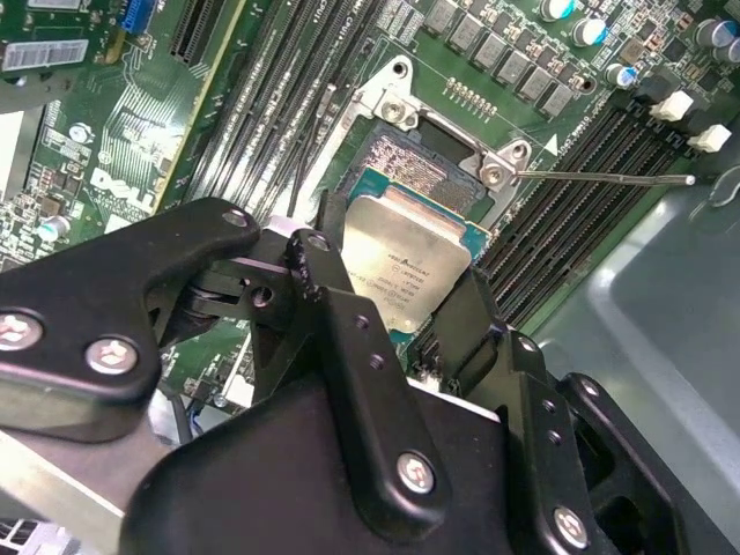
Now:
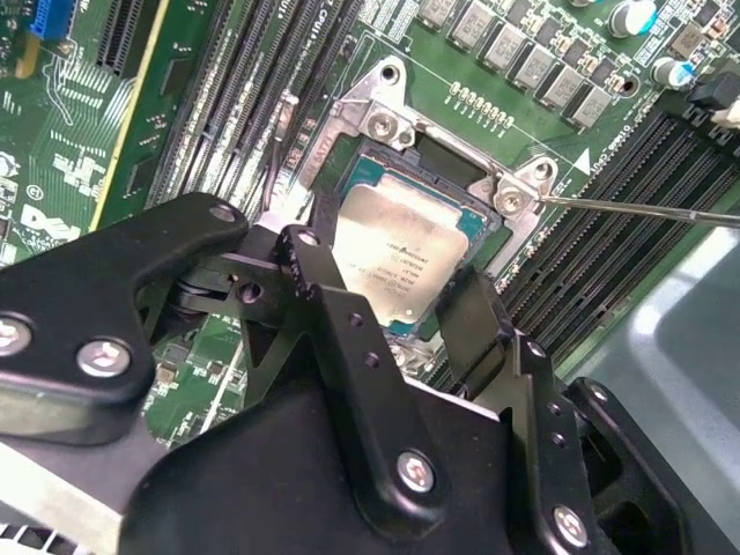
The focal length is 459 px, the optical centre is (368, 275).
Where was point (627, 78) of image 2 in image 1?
[586, 78]
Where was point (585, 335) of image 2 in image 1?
[553, 291]
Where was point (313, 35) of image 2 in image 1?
[341, 36]
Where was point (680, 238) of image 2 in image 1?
[631, 208]
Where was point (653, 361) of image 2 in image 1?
[606, 309]
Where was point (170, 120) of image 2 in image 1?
[224, 100]
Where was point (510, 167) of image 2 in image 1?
[493, 147]
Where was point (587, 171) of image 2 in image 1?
[555, 153]
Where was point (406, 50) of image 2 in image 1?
[413, 51]
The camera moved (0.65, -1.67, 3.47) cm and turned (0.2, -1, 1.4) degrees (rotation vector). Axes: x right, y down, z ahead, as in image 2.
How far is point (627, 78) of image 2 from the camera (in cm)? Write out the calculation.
In image 1: (586, 78)
Lens distortion: small
Without the rotation = (586, 78) rotated by (-0.2, 1, -1.4) degrees = (591, 73)
Shift in x = 591 − 627 = -36 px
Pixels from centre = 591 − 368 = 223 px
Depth = (focal length × move right − pixels from centre × move ahead) ÷ shift = (459 × 0.65 − 223 × 3.47) ÷ (-36) = (298.35 − 773.81) ÷ (-36) = -475.46 ÷ (-36) = 13.2 cm
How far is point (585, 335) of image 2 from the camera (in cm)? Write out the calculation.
In image 1: (553, 291)
Lens distortion: small
Without the rotation = (553, 291) rotated by (-0.2, 1, -1.4) degrees = (563, 288)
Shift in y = 288 − 335 = -47 px
Pixels from centre = 288 − 275 = 13 px
Depth = (focal length × move down − pixels from centre × move ahead) ÷ shift = (459 × (-1.67) − 13 × 3.47) ÷ (-47) = (-766.53 − 45.11) ÷ (-47) = -811.64 ÷ (-47) = 17.3 cm
